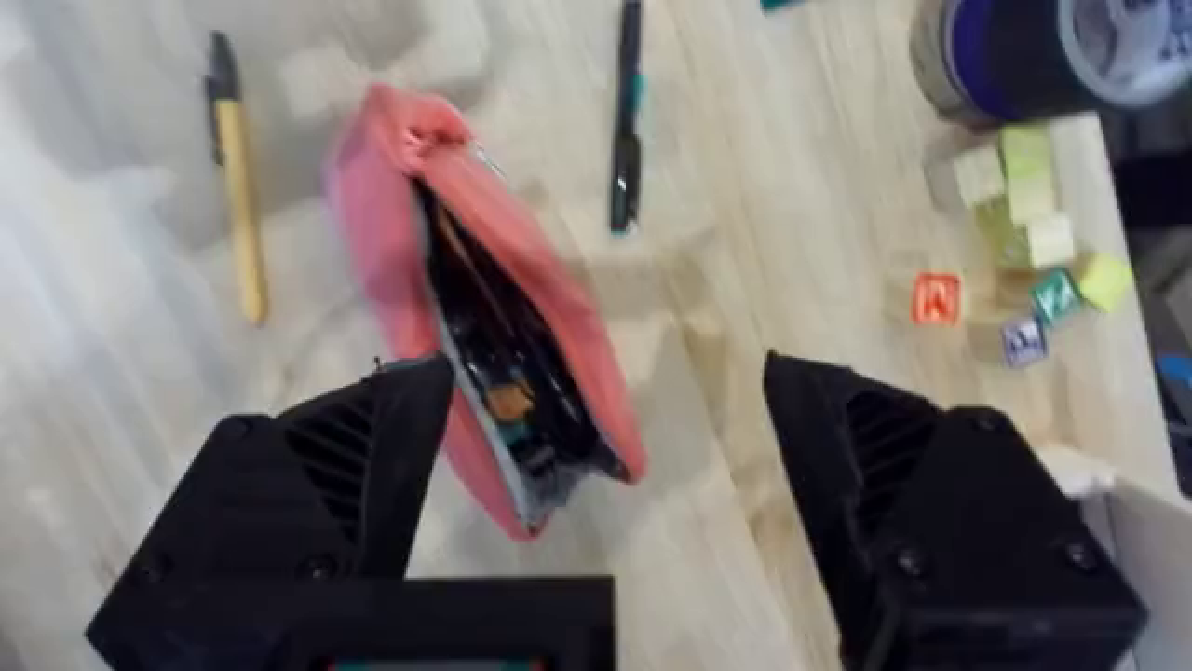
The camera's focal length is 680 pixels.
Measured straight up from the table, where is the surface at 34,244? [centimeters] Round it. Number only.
0
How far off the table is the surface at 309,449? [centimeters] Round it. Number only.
27
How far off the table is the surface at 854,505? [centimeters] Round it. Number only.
30
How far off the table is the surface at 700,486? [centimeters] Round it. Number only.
0
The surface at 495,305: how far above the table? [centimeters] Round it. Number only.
4
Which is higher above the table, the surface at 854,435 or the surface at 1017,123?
surface at 854,435
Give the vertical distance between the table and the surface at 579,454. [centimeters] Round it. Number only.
4
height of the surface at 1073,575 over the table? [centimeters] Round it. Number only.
32
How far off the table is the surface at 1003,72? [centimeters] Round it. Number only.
6
